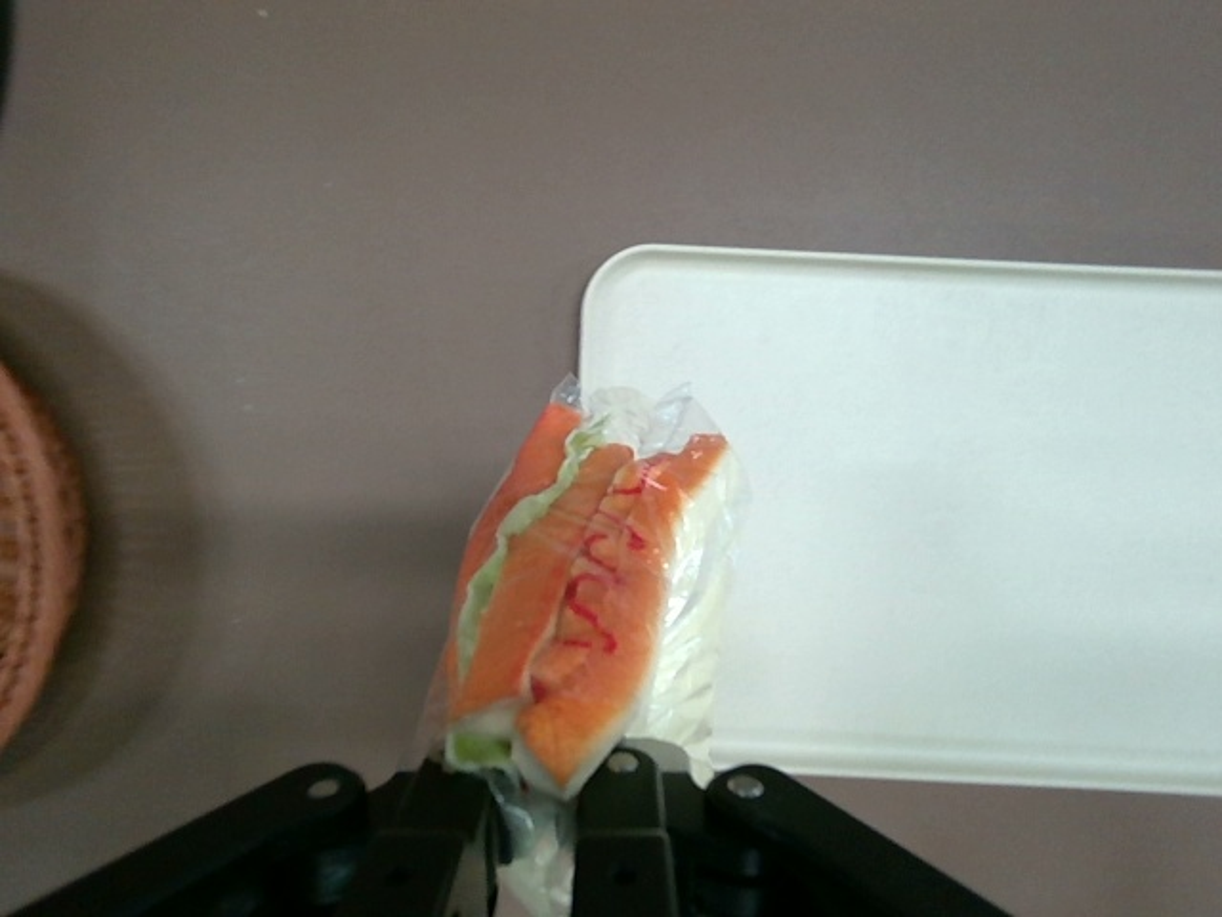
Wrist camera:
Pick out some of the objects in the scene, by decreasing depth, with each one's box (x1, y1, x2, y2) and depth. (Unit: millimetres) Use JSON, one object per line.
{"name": "white tray", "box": [580, 246, 1222, 795], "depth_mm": 381}
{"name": "brown wicker basket", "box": [0, 365, 86, 749], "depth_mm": 331}

